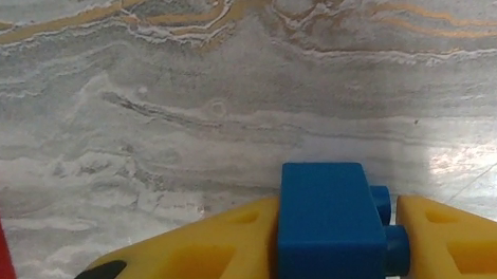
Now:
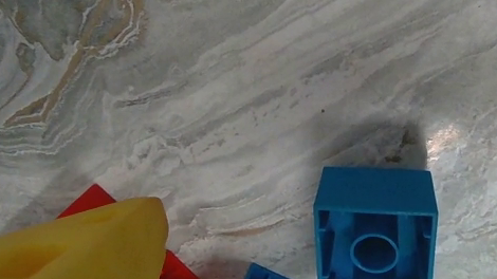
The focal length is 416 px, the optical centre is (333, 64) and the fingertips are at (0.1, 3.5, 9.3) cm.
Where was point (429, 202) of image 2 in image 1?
out of view
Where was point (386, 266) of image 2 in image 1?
out of view
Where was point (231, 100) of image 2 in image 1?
[253, 173]
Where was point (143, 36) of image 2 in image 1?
[210, 48]
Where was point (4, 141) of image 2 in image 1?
out of view
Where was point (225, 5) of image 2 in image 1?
[329, 82]
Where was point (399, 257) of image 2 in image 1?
out of view
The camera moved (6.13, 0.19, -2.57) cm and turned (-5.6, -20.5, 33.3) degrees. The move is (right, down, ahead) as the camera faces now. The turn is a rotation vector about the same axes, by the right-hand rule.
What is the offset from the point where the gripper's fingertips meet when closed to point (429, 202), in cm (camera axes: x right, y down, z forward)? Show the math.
Same point in image 1: out of view, so can't triangulate
Depth ≈ 10.7 cm
Right of the camera = (x - centre x) * depth / focal length = (429 - 333) * 10.7 / 416 = 2.5 cm
Down from the camera = (y - centre y) * depth / focal length = (202 - 64) * 10.7 / 416 = 3.5 cm
Offset = (right, down, depth) - fingertips = (2.5, 3.5, 10.7) - (0.1, 3.5, 9.3) = (2.4, 0.0, 1.4) cm
Between the fingers? maybe
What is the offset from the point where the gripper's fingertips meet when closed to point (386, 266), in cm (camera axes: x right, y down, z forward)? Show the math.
Same point in image 1: out of view, so can't triangulate
Depth ≈ 11.1 cm
Right of the camera = (x - centre x) * depth / focal length = (386 - 333) * 11.1 / 416 = 1.4 cm
Down from the camera = (y - centre y) * depth / focal length = (266 - 64) * 11.1 / 416 = 5.4 cm
Offset = (right, down, depth) - fingertips = (1.4, 5.4, 11.1) - (0.1, 3.5, 9.3) = (1.3, 1.9, 1.8) cm
Between the fingers? no
